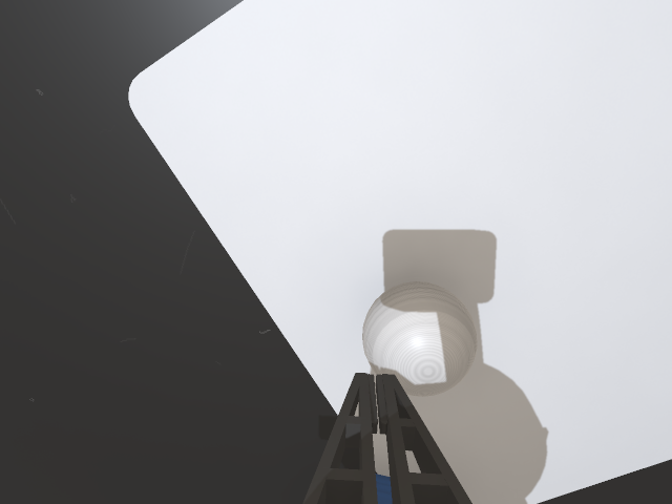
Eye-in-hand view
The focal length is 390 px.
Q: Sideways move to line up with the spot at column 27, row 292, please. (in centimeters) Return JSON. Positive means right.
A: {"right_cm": -14}
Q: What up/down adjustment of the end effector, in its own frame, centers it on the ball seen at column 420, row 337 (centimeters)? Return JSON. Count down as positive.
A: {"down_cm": -1}
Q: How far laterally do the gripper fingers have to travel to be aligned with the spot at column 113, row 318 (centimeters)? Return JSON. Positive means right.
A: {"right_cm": -11}
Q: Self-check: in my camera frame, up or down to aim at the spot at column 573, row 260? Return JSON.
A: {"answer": "up"}
